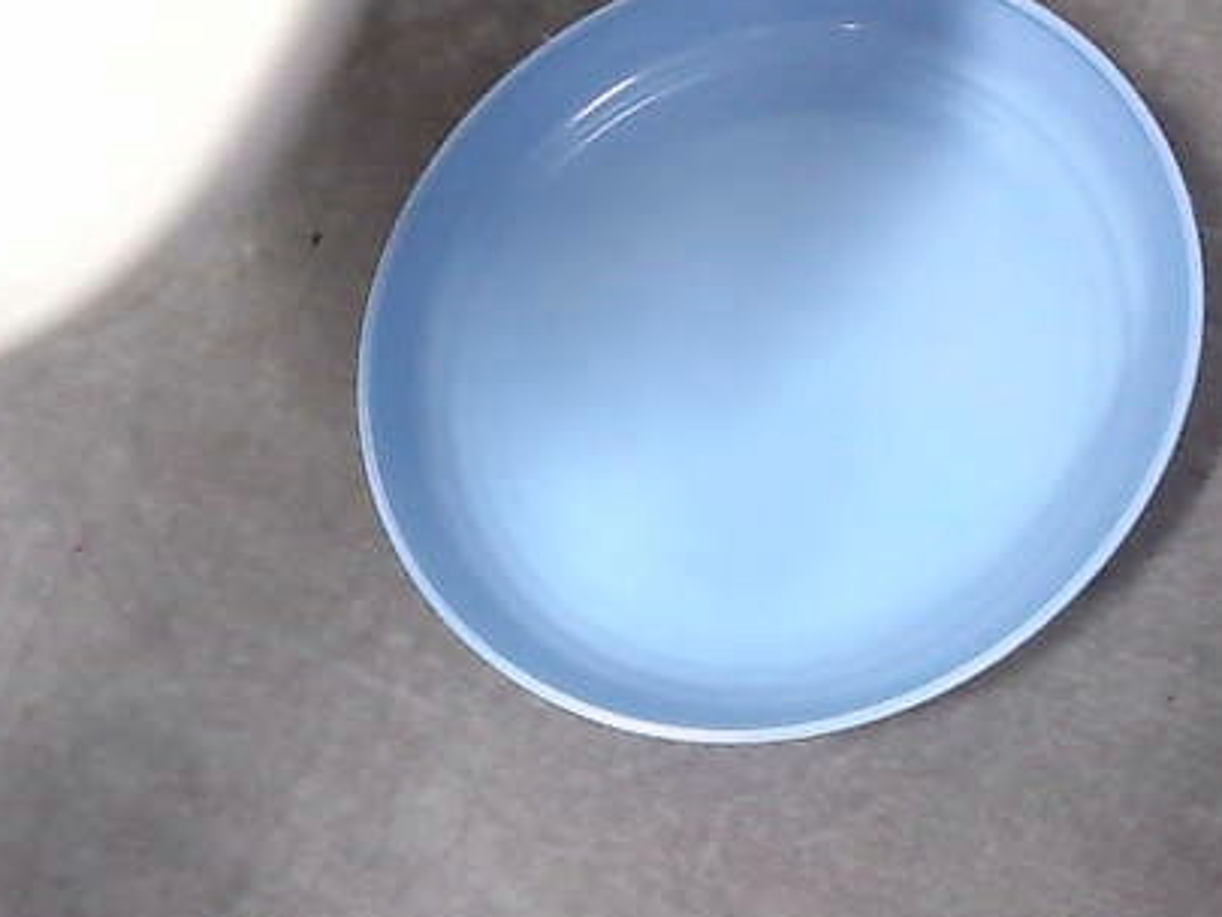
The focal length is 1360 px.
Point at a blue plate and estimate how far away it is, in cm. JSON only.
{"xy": [779, 333], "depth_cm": 34.1}
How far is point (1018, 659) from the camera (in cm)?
31.1
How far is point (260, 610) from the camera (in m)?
0.37
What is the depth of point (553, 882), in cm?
32.7
